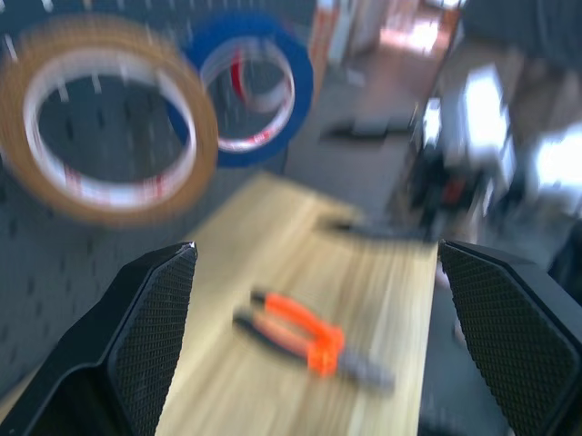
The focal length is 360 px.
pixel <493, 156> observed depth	22.9 cm.
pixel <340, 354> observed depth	32.3 cm.
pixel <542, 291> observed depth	6.8 cm.
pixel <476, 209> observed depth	24.4 cm.
